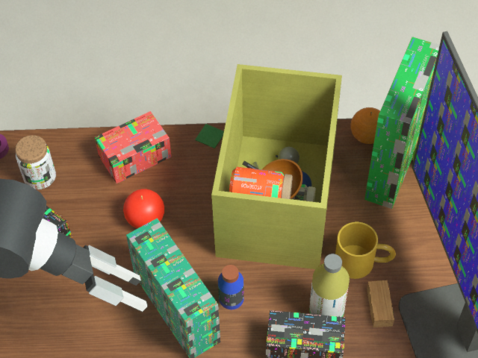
**Question:** Give an estimate of the distance between the mug at pixel column 360, row 245 and the block at pixel column 380, row 303. In centimetres, please.
**Answer:** about 14 cm

**Question:** Compared to point column 367, row 198, how much farther from the lens is point column 260, row 40, in centimetres?
**Answer:** about 114 cm

**Question:** What's the depth of point column 443, row 335 in this frame, in centimetres?
**Answer:** about 184 cm

**Question:** how far between point column 443, row 335 and the box at pixel column 400, row 122
In centimetres, please.
**Answer:** about 40 cm

